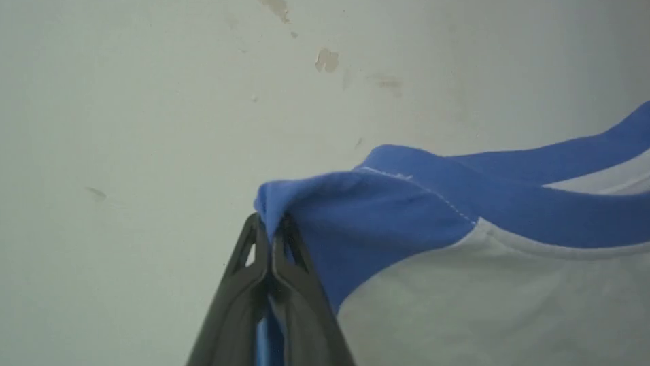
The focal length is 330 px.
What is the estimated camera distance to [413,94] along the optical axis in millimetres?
228

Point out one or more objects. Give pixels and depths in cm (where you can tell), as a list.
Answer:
- pale painted wall (18,107): 18.8 cm
- garment (527,318)

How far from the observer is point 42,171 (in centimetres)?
19.1

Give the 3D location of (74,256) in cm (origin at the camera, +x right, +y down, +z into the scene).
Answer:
(-16.0, 4.8, 19.6)

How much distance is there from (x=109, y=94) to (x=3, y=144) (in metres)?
0.077

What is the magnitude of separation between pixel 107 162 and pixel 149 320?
106 mm

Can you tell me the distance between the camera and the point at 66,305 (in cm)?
19.6

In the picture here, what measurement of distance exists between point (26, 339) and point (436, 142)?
298 mm

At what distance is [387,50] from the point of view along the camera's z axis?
0.739ft

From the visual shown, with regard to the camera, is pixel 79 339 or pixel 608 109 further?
pixel 608 109

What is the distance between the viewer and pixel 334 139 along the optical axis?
0.724ft

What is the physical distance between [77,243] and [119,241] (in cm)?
2.7

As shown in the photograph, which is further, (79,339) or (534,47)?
(534,47)

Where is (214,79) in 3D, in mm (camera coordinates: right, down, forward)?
(-71, -66, 207)

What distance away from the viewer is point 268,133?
0.213m

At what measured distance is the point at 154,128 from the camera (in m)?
0.202

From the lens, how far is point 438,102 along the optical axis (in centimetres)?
23.1
